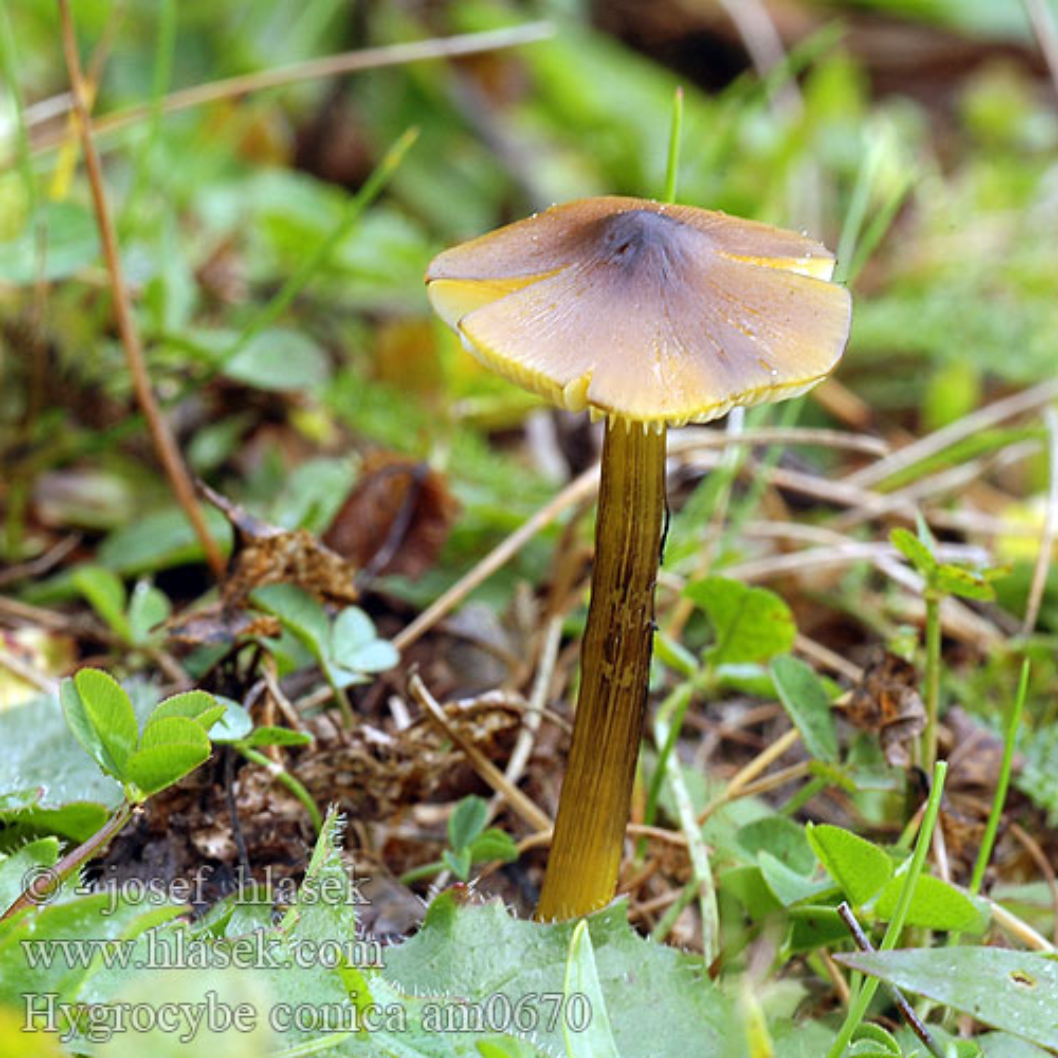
(1) Quick one: is the mushroom under 0.08 m wide?
Solution: yes
(2) The mushroom stem seen at [612, 673] width? Use m.
Solution: approx. 0.006 m
(3) What's the end-to-end length of the mushroom? Use m.
Solution: approx. 0.065 m
(4) real length of the mushroom stem seen at [612, 673]? Use m.
Solution: approx. 0.048 m
(5) The dry plant stem seen at [314, 73] — depth? Use m.
Solution: approx. 0.260 m
